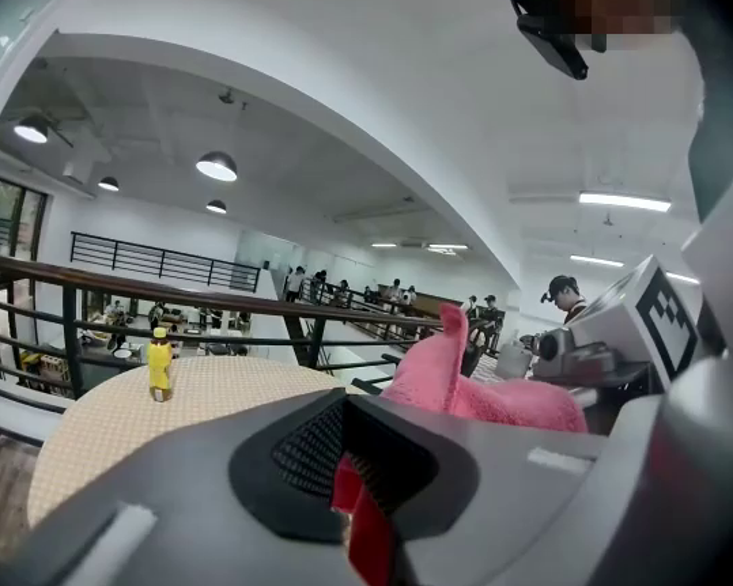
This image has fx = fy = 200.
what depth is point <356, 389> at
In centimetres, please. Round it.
88
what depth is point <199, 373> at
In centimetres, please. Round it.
63
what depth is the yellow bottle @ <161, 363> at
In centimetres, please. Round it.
42
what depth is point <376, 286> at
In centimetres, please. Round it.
907
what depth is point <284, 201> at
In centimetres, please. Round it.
677
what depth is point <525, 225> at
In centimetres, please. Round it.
493
